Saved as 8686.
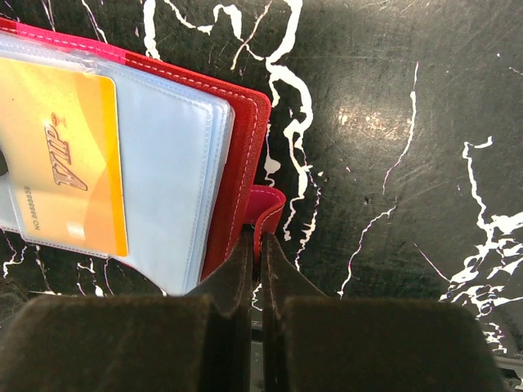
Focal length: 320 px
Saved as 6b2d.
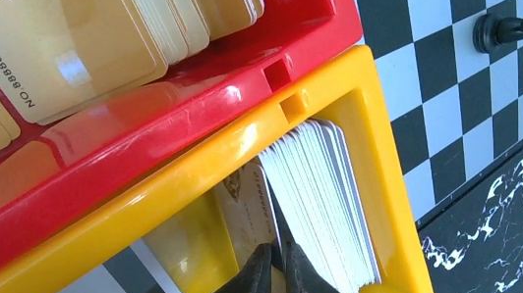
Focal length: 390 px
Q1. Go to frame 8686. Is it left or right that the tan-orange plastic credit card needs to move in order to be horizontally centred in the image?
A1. Right.

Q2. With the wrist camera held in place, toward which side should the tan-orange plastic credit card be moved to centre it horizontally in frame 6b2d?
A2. Right.

